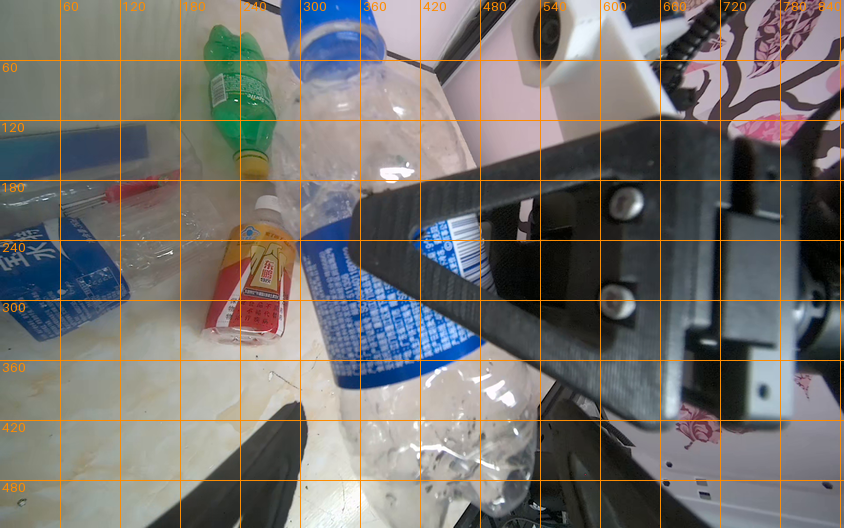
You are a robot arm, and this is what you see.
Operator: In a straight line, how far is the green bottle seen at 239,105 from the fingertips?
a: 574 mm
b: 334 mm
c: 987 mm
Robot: b
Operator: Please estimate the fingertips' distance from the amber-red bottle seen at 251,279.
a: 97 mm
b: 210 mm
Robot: b
